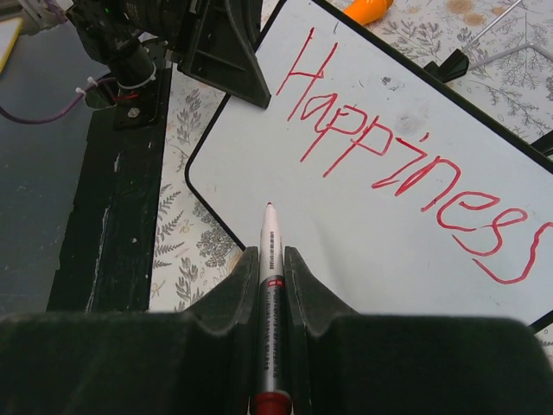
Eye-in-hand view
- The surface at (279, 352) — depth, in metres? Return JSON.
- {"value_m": 0.088}
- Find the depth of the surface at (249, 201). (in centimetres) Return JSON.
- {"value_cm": 31.7}
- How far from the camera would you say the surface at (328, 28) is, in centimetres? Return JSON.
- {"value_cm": 26.2}
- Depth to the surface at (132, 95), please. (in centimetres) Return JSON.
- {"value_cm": 52.3}
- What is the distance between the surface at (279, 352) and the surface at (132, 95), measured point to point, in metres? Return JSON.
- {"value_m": 0.535}
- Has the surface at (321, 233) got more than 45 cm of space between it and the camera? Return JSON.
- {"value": false}
